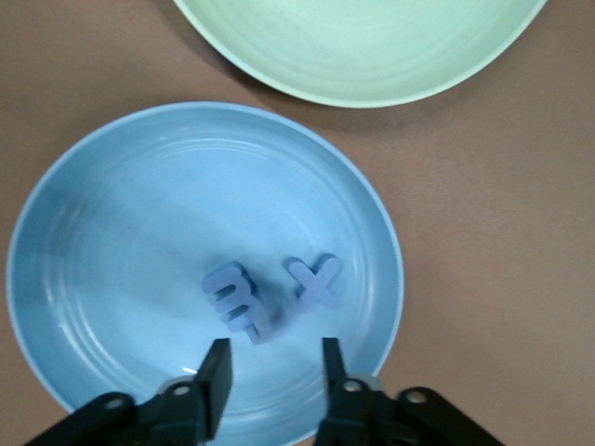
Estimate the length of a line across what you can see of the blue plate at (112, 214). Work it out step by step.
Real size ≈ 20.4 cm
Opposite edges: (16, 223), (400, 317)
Size in pixels = √((400 − 16)² + (317 − 223)²) = 395 px
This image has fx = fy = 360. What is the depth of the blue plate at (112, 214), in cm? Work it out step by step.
Depth = focal length × real size / size in pixels = 360 × 20.4 / 395 = 18.6 cm
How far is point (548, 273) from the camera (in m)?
0.234
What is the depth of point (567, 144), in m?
0.214
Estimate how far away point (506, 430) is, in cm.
26.2
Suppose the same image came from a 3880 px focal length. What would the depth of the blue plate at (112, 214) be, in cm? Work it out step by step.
Depth = focal length × real size / size in pixels = 3880 × 20.4 / 395 = 200.4 cm
